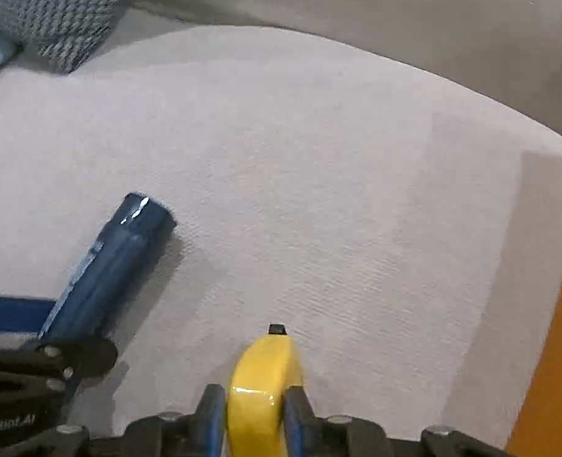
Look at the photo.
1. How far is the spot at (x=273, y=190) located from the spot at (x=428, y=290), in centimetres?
8.4 centimetres
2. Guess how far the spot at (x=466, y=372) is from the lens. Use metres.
0.169 metres
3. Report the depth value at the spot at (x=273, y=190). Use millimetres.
217 millimetres
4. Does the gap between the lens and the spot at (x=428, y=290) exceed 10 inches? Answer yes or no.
no
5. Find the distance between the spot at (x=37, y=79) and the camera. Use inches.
11.3 inches
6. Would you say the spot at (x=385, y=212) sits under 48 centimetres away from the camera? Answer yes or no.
yes
